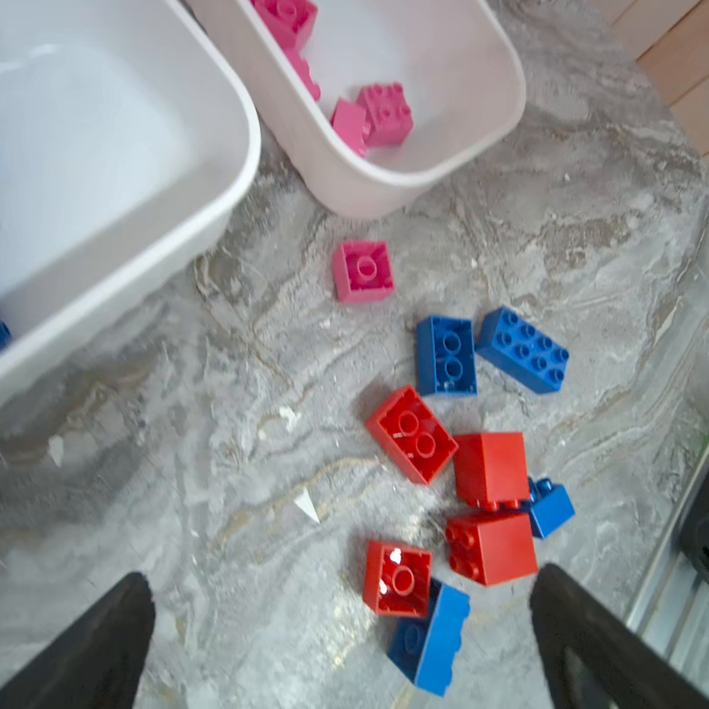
Query: In a 1x2 grid whose cells are indexed by decreasing x, which cell contains the white tub @ 86,92, column 1 or column 0?
Result: Column 1.
Query: If pixel rows were numbered from the bottom of the photo upward, which of the small red studded plastic brick @ 398,575 or the pink lego @ 362,267 would sit on a higher-numbered row?
Result: The pink lego.
Query: If your eyes travel down the frame, which of the pink lego @ 362,267 or the small red studded plastic brick @ 398,575 is the final one they meet?
Result: The small red studded plastic brick.
